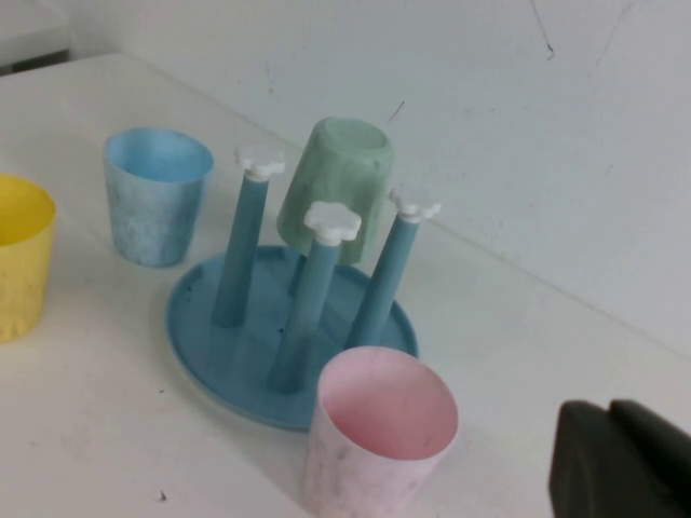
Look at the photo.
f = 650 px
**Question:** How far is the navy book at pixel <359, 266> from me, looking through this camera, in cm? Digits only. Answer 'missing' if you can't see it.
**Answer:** missing

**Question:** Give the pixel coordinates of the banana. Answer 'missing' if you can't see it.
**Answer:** missing

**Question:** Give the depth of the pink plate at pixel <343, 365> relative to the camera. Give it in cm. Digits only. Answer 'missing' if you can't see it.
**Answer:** missing

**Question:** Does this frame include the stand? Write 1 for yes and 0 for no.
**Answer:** 1

